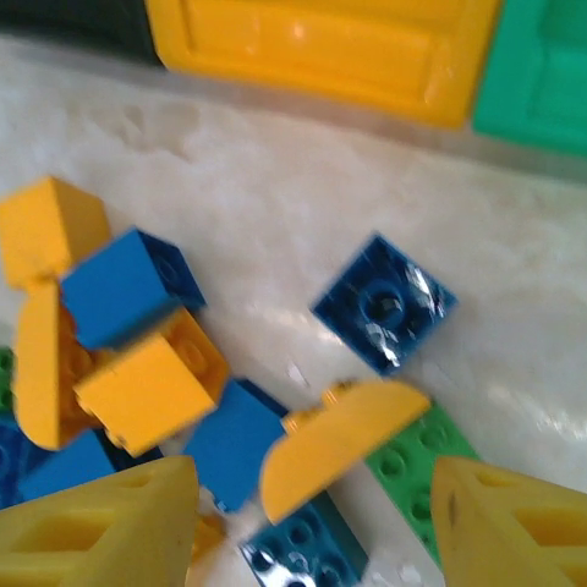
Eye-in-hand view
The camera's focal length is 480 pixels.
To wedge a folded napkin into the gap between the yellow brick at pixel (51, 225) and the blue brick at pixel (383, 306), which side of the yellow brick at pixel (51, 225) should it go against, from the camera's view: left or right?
right

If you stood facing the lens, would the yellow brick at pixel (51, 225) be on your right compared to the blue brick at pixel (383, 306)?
yes

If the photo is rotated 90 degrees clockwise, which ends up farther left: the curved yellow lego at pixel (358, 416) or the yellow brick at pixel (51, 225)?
the curved yellow lego

